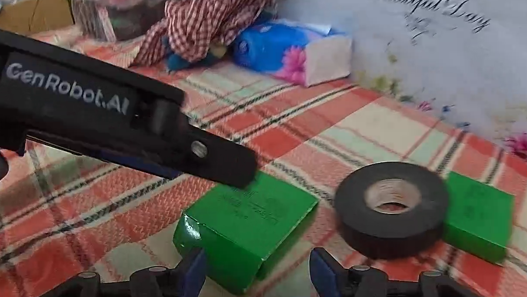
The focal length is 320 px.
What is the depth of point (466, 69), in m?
0.30
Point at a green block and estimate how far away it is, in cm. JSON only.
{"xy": [246, 229], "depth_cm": 17.4}
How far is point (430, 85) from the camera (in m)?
0.34
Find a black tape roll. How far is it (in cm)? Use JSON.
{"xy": [391, 208], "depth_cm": 18.9}
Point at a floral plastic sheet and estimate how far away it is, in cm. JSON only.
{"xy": [475, 23], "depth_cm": 26.5}
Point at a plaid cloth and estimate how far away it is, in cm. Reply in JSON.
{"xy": [72, 214], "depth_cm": 20.3}
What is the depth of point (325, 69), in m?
0.38
